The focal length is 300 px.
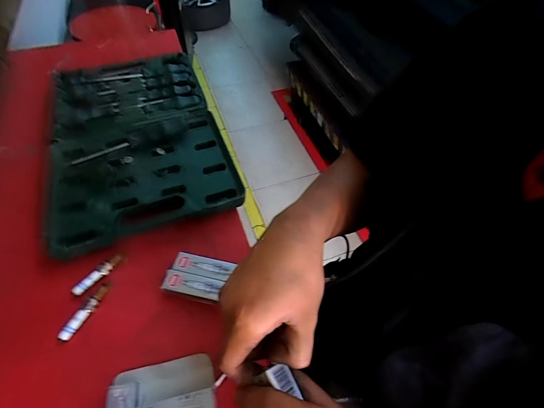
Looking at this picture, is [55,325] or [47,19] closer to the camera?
[55,325]

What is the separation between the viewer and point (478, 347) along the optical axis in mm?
226

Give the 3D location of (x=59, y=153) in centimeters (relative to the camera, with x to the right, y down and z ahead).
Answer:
(-33.8, -8.1, 48.2)

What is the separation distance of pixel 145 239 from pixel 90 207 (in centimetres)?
9.6

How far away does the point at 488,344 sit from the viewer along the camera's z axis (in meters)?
0.22

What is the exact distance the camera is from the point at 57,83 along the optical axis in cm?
59.2

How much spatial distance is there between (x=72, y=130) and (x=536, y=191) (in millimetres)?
603

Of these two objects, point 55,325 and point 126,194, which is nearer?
point 55,325

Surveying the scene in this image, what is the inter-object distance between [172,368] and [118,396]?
0.05m

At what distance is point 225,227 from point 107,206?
16.7 centimetres

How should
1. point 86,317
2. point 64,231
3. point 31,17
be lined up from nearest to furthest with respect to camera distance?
point 86,317
point 64,231
point 31,17

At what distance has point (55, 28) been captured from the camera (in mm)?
1327

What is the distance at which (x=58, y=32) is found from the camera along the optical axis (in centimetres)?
136.1

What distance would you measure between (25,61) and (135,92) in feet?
0.85

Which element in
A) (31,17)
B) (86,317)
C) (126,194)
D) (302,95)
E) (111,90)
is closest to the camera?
(86,317)

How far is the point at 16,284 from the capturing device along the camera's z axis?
0.39m

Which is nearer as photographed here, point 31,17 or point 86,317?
point 86,317

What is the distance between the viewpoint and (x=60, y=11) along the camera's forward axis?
1.38 m

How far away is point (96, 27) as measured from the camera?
1.15 meters

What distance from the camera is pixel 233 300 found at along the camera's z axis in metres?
0.24

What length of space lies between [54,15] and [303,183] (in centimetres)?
150.6

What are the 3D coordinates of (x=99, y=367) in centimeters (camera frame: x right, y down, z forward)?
(-18.9, 17.8, 33.1)

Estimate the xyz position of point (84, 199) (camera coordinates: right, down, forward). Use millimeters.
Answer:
(-267, -6, 433)
